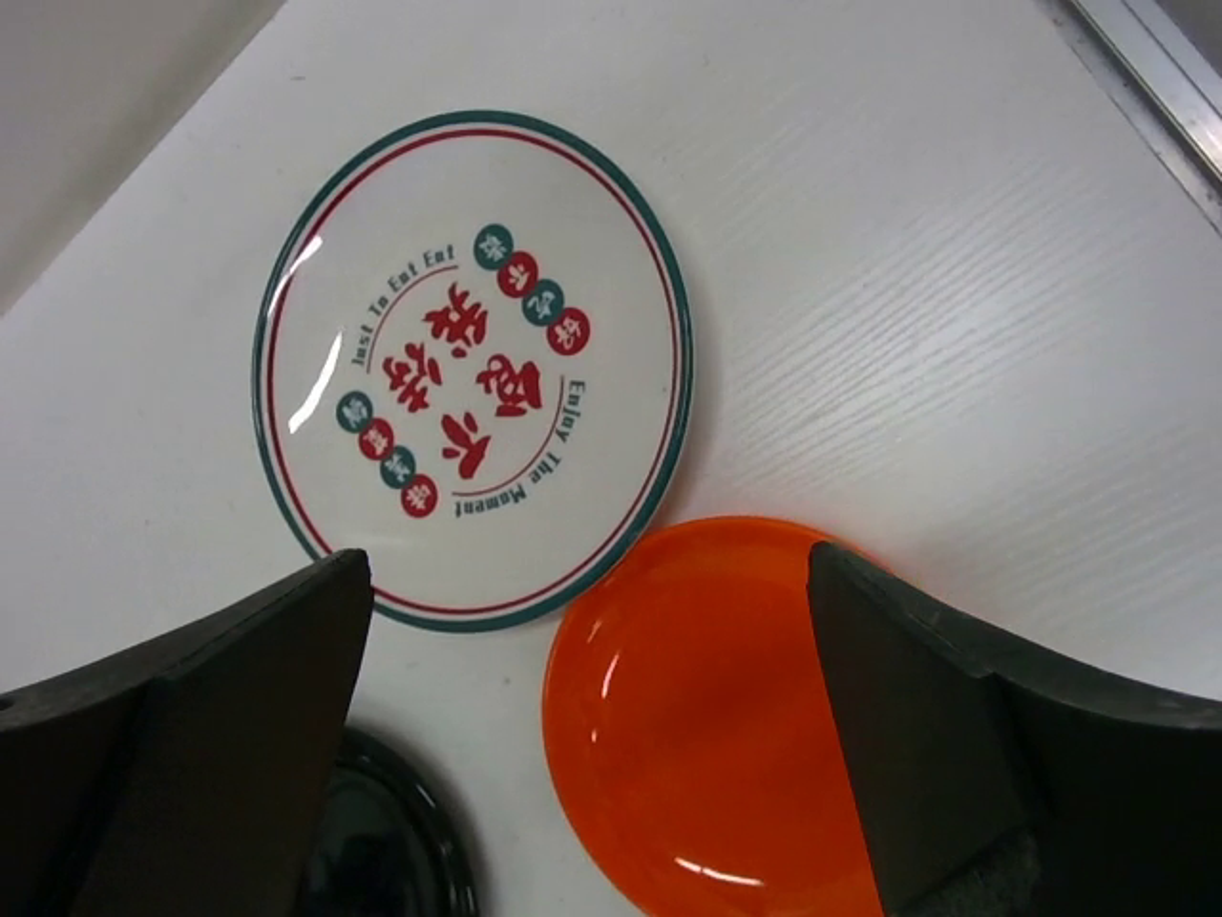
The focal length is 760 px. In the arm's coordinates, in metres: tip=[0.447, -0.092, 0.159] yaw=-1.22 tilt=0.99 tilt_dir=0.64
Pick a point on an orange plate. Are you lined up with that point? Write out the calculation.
Orange plate: at (747, 736)
Spot straight below the gripper: (742, 536)
Offset right in the picture ≈ -0.001 m
Offset up in the picture ≈ -0.070 m
Picture right, in the arm's axes = (cos(yaw), sin(yaw)) = (cos(-1.22), sin(-1.22)) = (0.344, -0.939)
Picture up, in the arm's axes = (-sin(yaw), cos(yaw)) = (0.939, 0.344)
Move = offset right × picture right + offset up × picture up = -0.001 × (0.344, -0.939) + (-0.070) × (0.939, 0.344) = (-0.066, -0.023) m
New position = tip + move = (0.447, -0.092) + (-0.066, -0.023) = (0.381, -0.115) m
Distance to move = √((-0.066)² + (-0.023)²) = 0.070 m
Lined up (within 0.02 m)? 0.070 ≥ 0.02, so no
